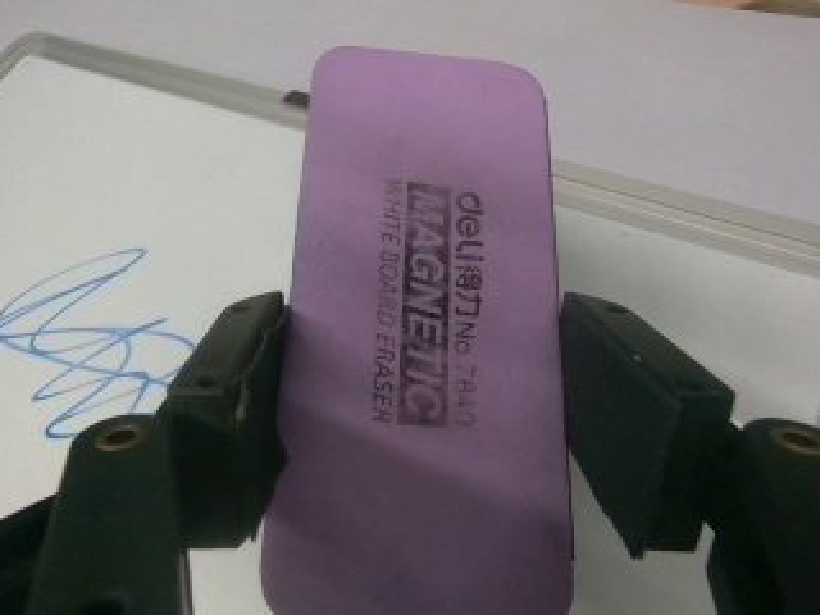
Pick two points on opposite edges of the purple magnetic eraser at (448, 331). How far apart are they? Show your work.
Actual span ≈ 4.5 cm
Edges: (290, 331), (557, 331)
Span in the image = 557 − 290 = 267 px
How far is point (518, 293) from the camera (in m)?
0.10
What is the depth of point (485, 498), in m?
0.09
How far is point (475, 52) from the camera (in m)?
0.25
